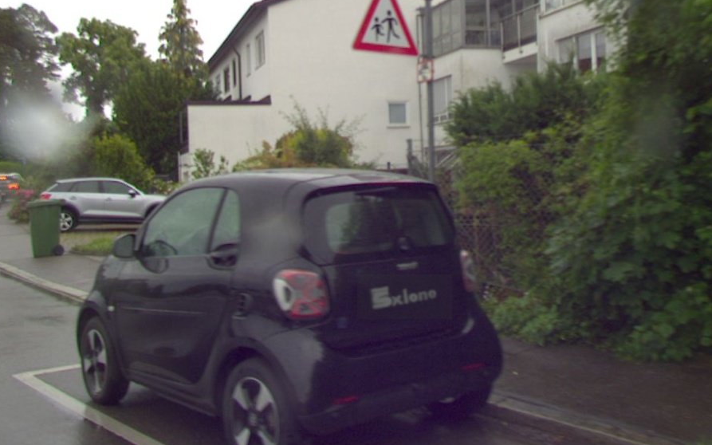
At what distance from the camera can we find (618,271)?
5.80 meters

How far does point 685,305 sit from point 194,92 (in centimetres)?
2938

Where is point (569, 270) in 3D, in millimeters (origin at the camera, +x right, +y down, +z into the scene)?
(1672, 358, 6251)

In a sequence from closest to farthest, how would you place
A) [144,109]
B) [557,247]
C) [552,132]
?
[557,247] → [552,132] → [144,109]

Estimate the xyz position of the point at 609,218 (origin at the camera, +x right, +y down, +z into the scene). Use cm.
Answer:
(187, -4, 589)

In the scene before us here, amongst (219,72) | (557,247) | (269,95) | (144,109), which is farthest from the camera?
(219,72)

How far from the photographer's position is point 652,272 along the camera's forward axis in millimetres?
5906

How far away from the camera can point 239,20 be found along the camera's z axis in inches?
1167

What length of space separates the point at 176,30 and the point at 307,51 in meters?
8.29

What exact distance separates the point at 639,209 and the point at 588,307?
0.91 meters

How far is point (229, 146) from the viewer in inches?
1118

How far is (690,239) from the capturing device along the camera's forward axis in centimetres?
584

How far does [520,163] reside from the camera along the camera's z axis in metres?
7.45

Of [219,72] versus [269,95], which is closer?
[269,95]

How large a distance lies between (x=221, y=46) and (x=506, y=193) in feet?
95.6

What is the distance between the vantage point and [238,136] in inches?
1122

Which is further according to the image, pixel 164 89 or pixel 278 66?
pixel 164 89

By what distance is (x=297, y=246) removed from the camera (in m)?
4.04

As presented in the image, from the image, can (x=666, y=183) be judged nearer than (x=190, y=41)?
Yes

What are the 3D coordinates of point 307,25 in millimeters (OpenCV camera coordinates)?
(-1813, -7111, 29132)

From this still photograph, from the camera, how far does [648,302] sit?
5973mm

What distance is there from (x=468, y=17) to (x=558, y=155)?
25.2 meters

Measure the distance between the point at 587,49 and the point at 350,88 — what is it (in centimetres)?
1149
